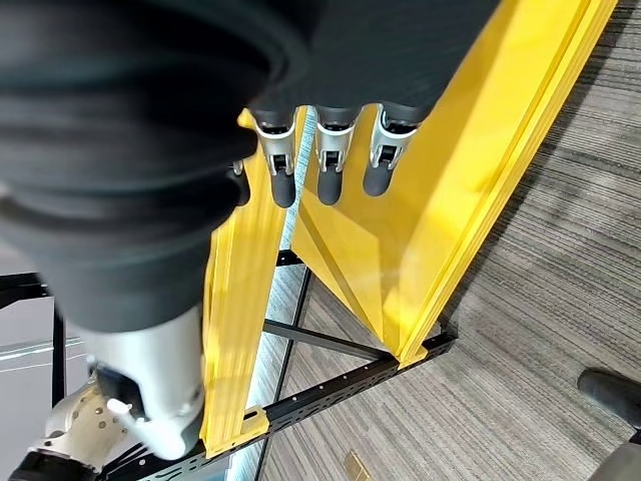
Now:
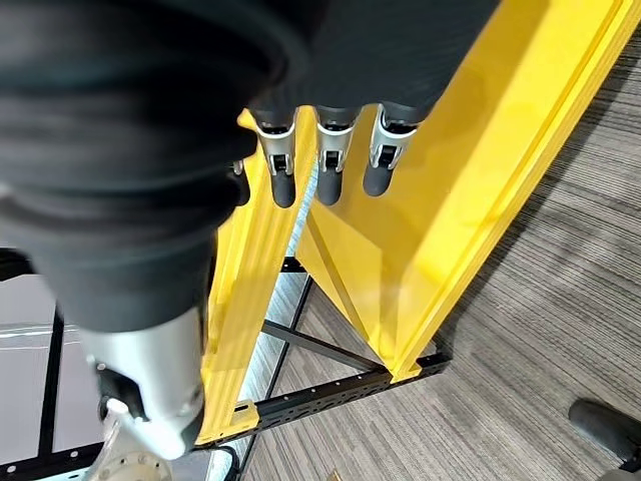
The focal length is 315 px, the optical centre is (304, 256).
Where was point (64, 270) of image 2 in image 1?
on the gripper
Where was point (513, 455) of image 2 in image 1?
[524, 426]
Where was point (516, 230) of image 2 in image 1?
[514, 203]
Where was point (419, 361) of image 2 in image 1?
[424, 343]
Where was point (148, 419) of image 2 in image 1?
on the gripper
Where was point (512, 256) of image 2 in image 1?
[511, 229]
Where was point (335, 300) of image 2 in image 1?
[335, 290]
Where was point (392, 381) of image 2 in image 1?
[399, 367]
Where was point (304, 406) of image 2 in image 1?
[314, 404]
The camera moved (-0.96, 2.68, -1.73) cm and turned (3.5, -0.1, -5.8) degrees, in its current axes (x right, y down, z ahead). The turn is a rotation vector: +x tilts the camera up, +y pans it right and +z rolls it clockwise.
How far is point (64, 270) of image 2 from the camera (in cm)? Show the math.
Match in image 1: it moves with the camera, so can't triangulate
Estimated depth ≈ 5.7 cm
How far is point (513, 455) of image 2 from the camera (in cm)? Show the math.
Match in image 1: (524, 426)
Lens distortion: small
Corrected for the turn = (524, 426) rotated by (-3.5, 0.1, 5.8) degrees = (513, 475)
Parallax in y = 475 - 455 = 20 px
Pixels from centre = 475 - 256 = 219 px
Depth = (focal length * move down - pixels from centre * move ahead) / parallax = (315 * 2.68 - 219 * (-1.73)) / 20 = (844.2 - (-378.87)) / 20 = 1223.07 / 20 = 61.2 cm
